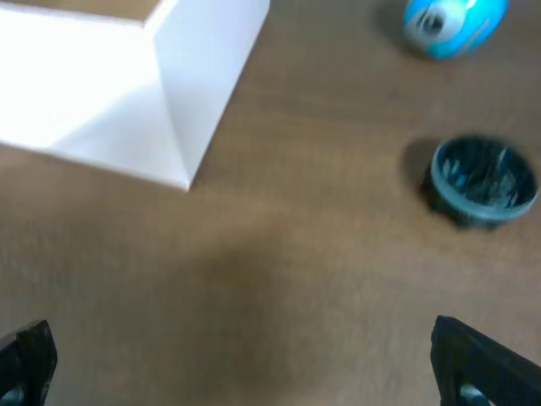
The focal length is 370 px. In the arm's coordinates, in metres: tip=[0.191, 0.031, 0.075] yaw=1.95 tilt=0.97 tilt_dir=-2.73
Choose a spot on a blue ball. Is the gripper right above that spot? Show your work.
Blue ball: at (454, 23)
Where the gripper would land: (241, 379)
Error right in the picture ~ 0.137 m
Error up in the picture ~ 0.201 m
Picture right, in the arm's axes = (cos(yaw), sin(yaw)) = (cos(1.95), sin(1.95)) = (-0.370, 0.929)
Picture up, in the arm's axes = (-sin(yaw), cos(yaw)) = (-0.929, -0.370)
Move = error right * picture right + error up * picture up = 0.137 * (-0.370, 0.929) + 0.201 * (-0.929, -0.370) = (-0.237, 0.053) m
Goal = tip + move = (0.191, 0.031) + (-0.237, 0.053) = (-0.046, 0.084) m
Length of the move = sqrt((-0.237)**2 + 0.053**2) = 0.243 m
Lined up (within 0.02 m)? 0.243 >= 0.02, so no
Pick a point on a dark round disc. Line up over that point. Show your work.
Dark round disc: at (484, 181)
Where the gripper would land: (241, 379)
Error right in the picture ~ 0.127 m
Error up in the picture ~ 0.090 m
Picture right, in the arm's axes = (cos(yaw), sin(yaw)) = (cos(1.95), sin(1.95)) = (-0.370, 0.929)
Picture up, in the arm's axes = (-sin(yaw), cos(yaw)) = (-0.929, -0.370)
Move = error right * picture right + error up * picture up = 0.127 * (-0.370, 0.929) + 0.090 * (-0.929, -0.370) = (-0.131, 0.085) m
Goal = tip + move = (0.191, 0.031) + (-0.131, 0.085) = (0.060, 0.116) m
Length of the move = sqrt((-0.131)**2 + 0.085**2) = 0.156 m
Already lined up (within 0.02 m)? 0.156 >= 0.02, so no
